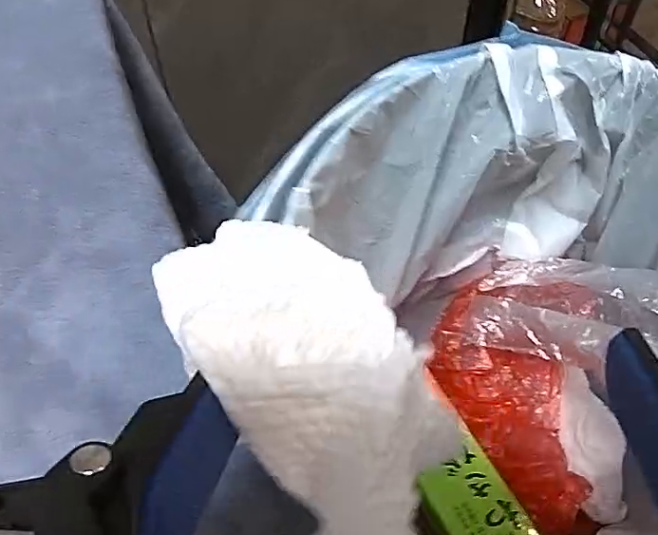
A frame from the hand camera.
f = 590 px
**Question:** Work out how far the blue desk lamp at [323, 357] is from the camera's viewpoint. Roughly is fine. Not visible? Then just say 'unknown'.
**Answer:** unknown

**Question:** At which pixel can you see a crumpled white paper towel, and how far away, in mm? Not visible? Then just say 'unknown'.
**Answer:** [310, 380], 113 mm

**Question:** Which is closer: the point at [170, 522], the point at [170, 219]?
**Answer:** The point at [170, 522] is the nearer one.

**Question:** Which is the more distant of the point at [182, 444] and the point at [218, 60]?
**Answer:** The point at [218, 60] sits farther back.

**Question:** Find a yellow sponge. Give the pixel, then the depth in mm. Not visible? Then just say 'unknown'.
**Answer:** unknown

